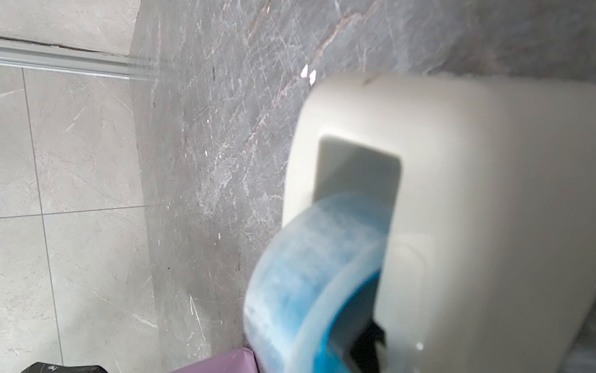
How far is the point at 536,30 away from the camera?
0.08 metres

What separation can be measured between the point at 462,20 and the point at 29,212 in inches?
32.13

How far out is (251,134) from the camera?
0.22 m

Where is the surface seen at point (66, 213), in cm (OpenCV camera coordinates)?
(-47.2, 5.6, 70.1)

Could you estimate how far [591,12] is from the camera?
0.224ft

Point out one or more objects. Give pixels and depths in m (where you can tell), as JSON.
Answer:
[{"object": "white tape dispenser", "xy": [500, 232]}, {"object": "blue tape roll", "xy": [312, 293], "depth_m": 0.054}]

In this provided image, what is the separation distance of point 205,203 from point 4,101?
1.991 feet

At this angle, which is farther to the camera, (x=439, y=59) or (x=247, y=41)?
(x=247, y=41)

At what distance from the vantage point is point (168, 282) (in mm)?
525

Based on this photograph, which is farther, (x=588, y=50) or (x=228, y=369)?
(x=228, y=369)

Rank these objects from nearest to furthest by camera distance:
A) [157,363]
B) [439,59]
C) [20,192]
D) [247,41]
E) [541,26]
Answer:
1. [541,26]
2. [439,59]
3. [247,41]
4. [20,192]
5. [157,363]

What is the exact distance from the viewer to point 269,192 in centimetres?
19.9

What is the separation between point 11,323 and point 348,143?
2.776 feet

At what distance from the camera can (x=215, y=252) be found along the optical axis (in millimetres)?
298

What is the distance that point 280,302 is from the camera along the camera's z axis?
0.194 ft

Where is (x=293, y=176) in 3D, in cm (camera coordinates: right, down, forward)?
(-0.1, -0.2, 7.7)

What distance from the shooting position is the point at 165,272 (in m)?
0.54

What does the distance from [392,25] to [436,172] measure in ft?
0.28
